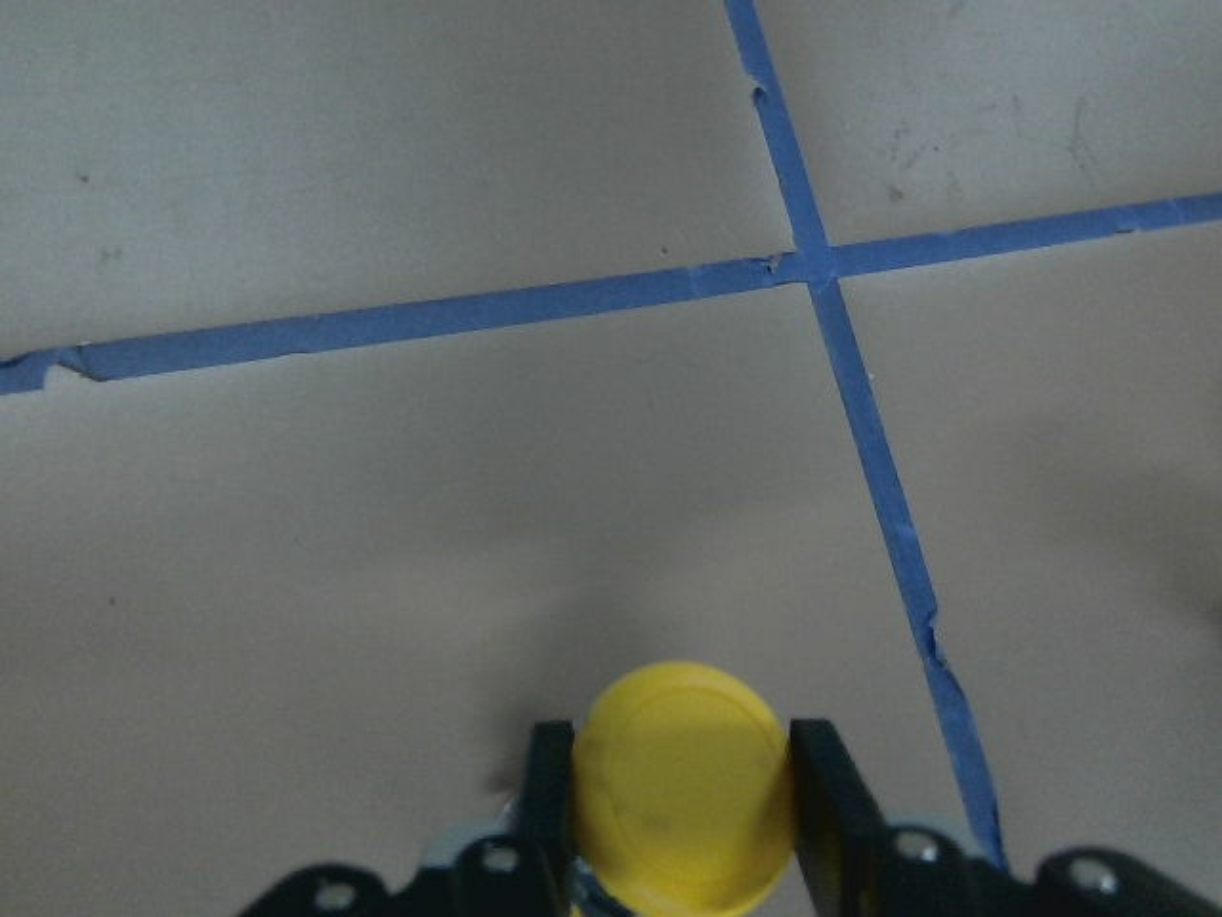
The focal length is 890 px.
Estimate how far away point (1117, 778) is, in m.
0.245
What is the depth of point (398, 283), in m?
0.240
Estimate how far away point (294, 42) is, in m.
0.251
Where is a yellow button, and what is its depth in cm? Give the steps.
Location: (680, 753)
Edge pixels: (575, 789), (791, 789)
Size in pixels = 791 - 575 = 216 px
Real size ≈ 3.5 cm
Depth = focal length · real size / size in pixels = 890 · 3.5 / 216 = 14.4 cm
